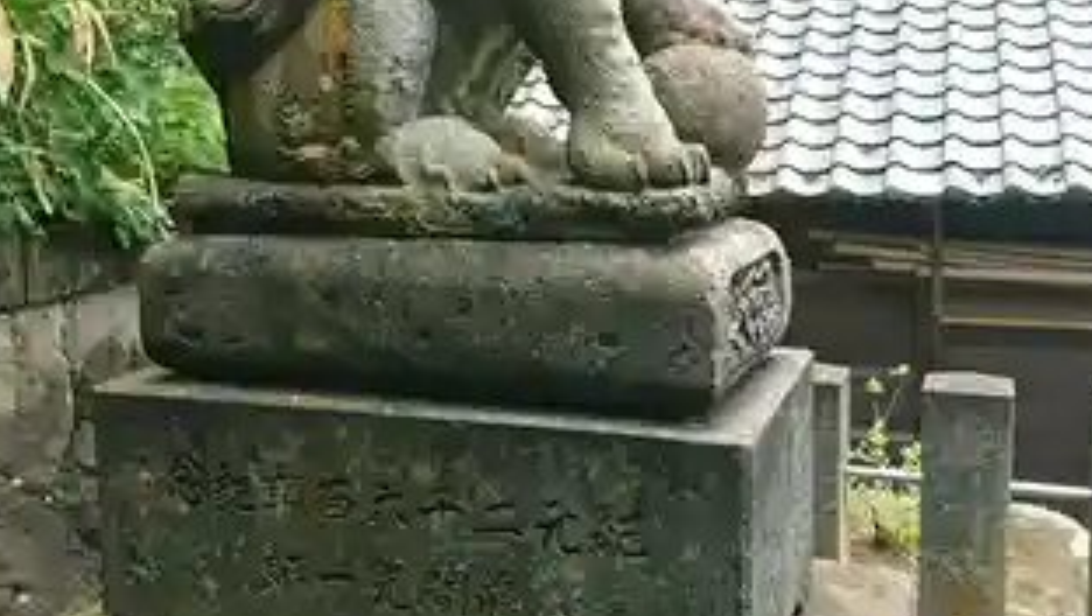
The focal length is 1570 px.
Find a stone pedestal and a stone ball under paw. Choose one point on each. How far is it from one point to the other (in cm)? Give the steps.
Stone pedestal: pixel (474, 537), depth ~ 182.8 cm
Stone ball under paw: pixel (712, 99), depth ~ 195.1 cm
Offset in the image plane ~ 59.7 cm
Depth offset = 195.1 - 182.8 = 12.3 cm
Distance = sqrt(offset in the image plane**2 + depth offset**2) = sqrt(59.7**2 + 12.3**2) = 61.0 cm
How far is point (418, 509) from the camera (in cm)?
184.8
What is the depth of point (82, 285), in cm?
320.9
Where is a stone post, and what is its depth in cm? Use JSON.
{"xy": [964, 614], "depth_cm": 297.9}
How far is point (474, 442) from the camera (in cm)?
181.5
